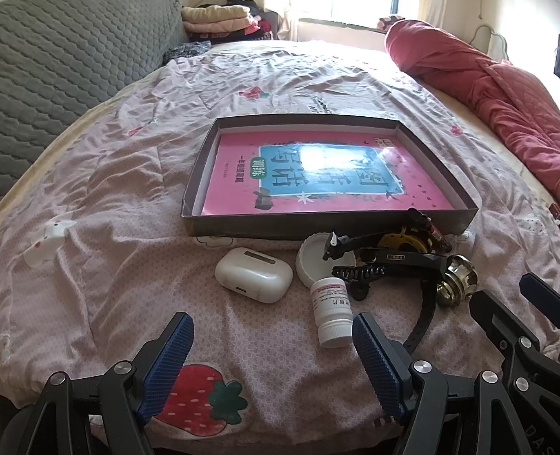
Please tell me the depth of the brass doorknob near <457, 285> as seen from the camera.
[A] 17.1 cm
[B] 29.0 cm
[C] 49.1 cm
A
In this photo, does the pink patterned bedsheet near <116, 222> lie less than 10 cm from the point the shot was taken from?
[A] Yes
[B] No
B
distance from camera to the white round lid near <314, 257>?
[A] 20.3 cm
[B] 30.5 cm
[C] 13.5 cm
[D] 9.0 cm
A
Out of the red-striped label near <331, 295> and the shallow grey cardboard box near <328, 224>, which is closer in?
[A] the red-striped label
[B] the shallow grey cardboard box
A
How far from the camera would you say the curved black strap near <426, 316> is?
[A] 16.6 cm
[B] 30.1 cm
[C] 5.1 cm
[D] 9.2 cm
A
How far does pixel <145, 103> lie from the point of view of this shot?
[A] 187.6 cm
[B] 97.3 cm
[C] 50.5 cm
C
